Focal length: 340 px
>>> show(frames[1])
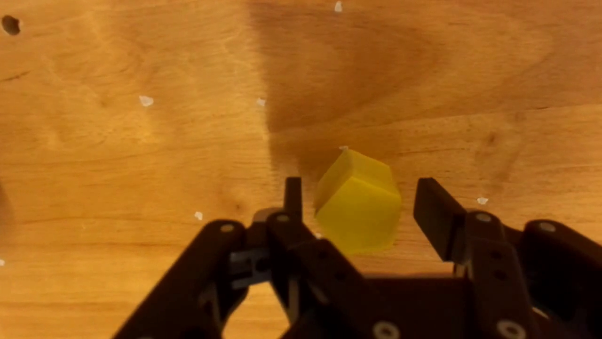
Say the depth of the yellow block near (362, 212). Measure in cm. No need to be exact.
15 centimeters
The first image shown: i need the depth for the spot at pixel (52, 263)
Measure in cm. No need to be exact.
23 centimeters
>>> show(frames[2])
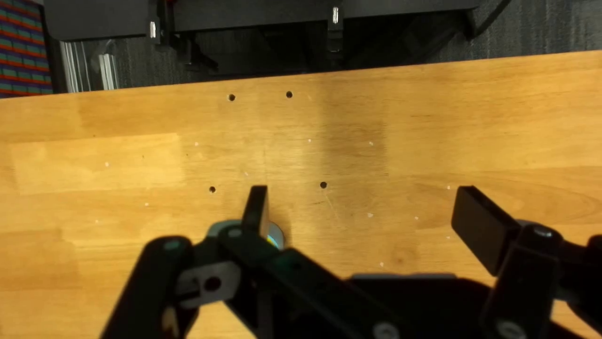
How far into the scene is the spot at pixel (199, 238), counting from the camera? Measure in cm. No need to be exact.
51 centimeters
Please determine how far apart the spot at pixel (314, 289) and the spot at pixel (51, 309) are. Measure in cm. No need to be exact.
67 centimeters
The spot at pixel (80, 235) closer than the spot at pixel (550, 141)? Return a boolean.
False
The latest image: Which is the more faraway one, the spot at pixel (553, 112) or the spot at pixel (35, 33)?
The spot at pixel (35, 33)
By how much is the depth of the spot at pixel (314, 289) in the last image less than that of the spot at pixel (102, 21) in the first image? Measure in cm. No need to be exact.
9 centimeters
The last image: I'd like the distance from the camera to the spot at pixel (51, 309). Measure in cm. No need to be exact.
57 centimeters
